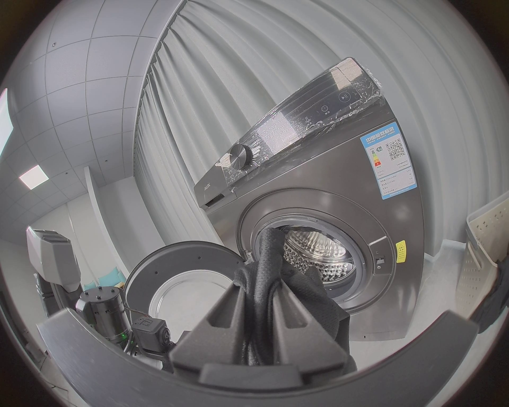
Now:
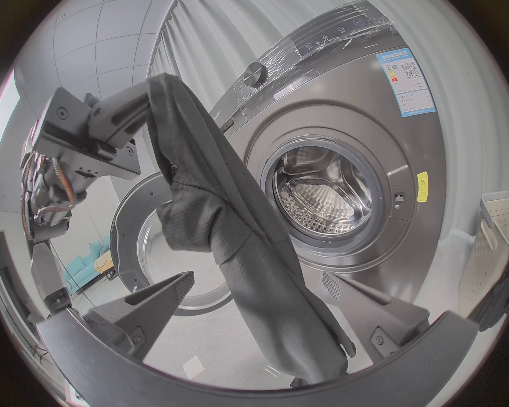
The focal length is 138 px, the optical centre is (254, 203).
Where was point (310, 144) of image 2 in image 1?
[295, 222]
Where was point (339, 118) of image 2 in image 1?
[321, 201]
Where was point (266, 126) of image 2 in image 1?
[254, 204]
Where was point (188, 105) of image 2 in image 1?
moved
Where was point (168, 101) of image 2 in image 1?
moved
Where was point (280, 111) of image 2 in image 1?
[266, 193]
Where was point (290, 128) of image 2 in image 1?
[276, 207]
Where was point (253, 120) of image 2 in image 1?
[242, 198]
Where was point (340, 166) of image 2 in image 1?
hidden
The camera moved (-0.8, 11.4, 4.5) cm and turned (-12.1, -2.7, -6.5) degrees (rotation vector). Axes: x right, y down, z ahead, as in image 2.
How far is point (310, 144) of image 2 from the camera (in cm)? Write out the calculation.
In image 1: (295, 222)
Lens distortion: too large to triangulate
Depth by eye ≈ 26.1 cm
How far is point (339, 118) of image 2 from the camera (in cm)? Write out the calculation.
In image 1: (321, 201)
Lens distortion: too large to triangulate
Depth by eye ≈ 20.1 cm
